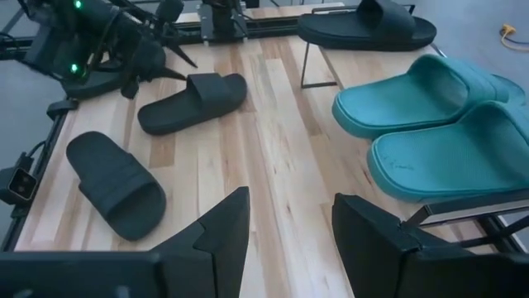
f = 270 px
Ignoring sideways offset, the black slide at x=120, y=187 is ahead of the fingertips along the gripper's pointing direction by 10in.
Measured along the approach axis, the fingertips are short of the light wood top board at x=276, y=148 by 15in.
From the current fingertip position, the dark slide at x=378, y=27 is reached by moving 7in right, 3in up and 15in forward.
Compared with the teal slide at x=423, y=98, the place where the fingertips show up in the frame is lower.
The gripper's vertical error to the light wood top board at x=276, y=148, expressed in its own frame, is 5in down.
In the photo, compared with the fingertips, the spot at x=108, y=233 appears lower.
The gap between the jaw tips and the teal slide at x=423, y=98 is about 13in.
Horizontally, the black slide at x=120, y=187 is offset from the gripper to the left.
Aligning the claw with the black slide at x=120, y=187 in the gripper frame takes 9in left and 6in down.
